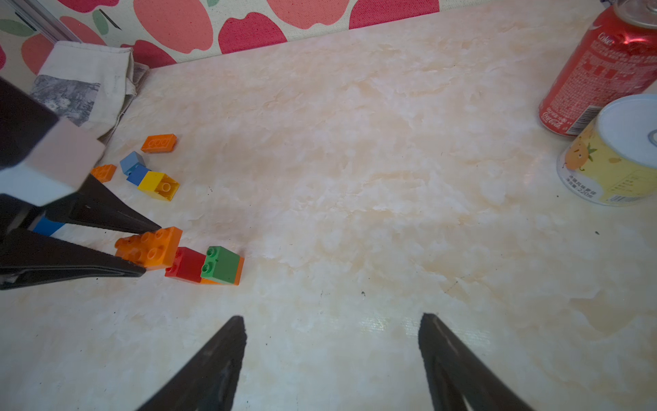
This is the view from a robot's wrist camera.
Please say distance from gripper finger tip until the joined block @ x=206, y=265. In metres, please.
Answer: Around 0.206m to the joined block @ x=206, y=265.
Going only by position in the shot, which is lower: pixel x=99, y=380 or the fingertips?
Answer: In the shot, pixel x=99, y=380 appears lower than the fingertips.
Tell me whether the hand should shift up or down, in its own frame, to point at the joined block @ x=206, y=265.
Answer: You'd move down.
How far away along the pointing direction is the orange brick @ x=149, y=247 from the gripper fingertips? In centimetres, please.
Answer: Still 8.3cm.
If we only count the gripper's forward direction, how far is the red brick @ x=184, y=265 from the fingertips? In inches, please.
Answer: The red brick @ x=184, y=265 is 5.0in ahead.
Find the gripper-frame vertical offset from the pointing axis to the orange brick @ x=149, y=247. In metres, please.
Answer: It's 0.026m down.
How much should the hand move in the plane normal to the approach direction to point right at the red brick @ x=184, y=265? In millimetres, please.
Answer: Move 159mm left and 83mm down.
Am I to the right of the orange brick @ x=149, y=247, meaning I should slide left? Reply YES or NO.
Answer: YES
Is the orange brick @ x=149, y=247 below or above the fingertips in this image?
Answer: The orange brick @ x=149, y=247 appears above the fingertips in the image.
